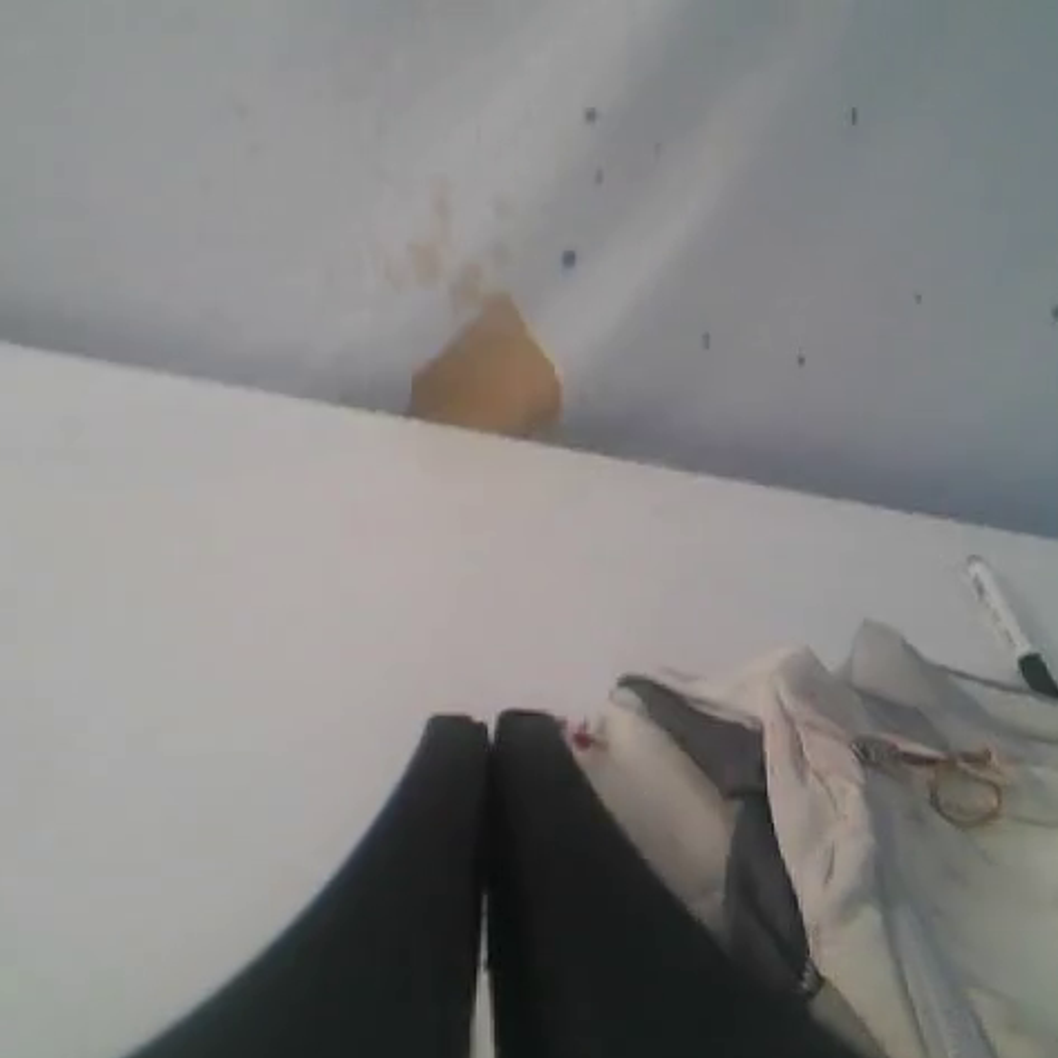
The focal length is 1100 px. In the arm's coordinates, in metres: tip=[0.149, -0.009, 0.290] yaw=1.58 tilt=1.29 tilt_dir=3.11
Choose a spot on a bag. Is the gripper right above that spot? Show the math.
Bag: pixel (931, 875)
Spot straight below the gripper: below the picture
Gap right in the picture ≈ 0.194 m
Gap up in the picture ≈ 0.157 m
Picture right, in the arm's axes = (cos(yaw), sin(yaw)) = (cos(1.58), sin(1.58)) = (-0.009, 1.000)
Picture up, in the arm's axes = (-sin(yaw), cos(yaw)) = (-1.000, -0.009)
Move = gap right * picture right + gap up * picture up = 0.194 * (-0.009, 1.000) + 0.157 * (-1.000, -0.009) = (-0.159, 0.193) m
New position = tip + move = (0.149, -0.009) + (-0.159, 0.193) = (-0.010, 0.184) m
Distance to move = sqrt((-0.159)^2 + 0.193^2) = 0.250 m
Lined up (within 0.02 m)? 0.250 >= 0.02, so no
